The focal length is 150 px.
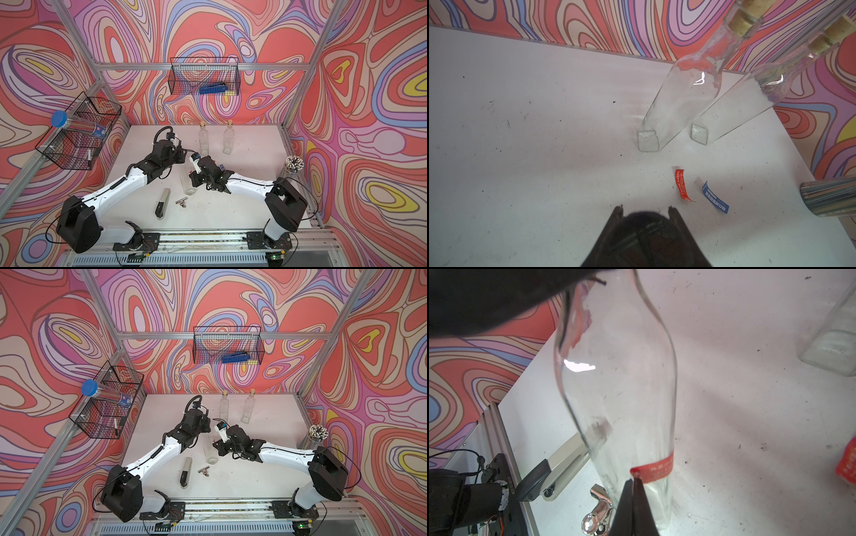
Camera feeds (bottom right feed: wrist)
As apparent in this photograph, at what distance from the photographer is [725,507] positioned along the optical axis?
0.17 m

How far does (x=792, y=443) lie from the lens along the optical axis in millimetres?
166

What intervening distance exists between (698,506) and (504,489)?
36.3 cm

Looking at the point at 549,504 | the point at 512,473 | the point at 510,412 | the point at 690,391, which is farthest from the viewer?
the point at 510,412

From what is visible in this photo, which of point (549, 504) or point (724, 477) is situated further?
point (549, 504)

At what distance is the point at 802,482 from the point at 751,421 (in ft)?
0.22

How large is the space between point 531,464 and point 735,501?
1.204ft

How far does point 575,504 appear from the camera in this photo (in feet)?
0.81

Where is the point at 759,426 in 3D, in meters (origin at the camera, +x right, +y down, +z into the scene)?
(0.153, 0.028, 0.183)

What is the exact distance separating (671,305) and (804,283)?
198 millimetres

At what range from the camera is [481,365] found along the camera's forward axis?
432 millimetres

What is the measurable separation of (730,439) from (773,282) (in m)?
0.25

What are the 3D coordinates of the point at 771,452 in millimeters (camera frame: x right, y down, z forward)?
(155, 54, 170)

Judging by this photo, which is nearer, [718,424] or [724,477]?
[724,477]

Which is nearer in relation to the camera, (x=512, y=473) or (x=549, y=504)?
(x=549, y=504)

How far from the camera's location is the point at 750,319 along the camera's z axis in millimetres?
234

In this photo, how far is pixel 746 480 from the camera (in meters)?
0.17

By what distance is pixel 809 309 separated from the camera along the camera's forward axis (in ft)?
0.67

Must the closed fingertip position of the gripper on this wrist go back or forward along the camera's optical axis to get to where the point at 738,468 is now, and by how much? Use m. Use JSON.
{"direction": "forward", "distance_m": 0.082}

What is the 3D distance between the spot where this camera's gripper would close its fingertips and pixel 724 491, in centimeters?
13.9

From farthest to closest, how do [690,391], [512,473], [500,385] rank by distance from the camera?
[500,385] → [512,473] → [690,391]

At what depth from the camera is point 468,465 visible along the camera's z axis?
1.328ft

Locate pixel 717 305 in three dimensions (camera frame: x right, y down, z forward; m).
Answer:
(0.148, -0.161, 0.267)

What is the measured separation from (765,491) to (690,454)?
82 millimetres

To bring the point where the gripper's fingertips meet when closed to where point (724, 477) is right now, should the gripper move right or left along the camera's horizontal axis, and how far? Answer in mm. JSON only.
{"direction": "right", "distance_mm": 107}

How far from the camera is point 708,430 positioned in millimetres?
204

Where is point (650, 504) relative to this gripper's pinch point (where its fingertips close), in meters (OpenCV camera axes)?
(0.020, 0.073, 0.097)
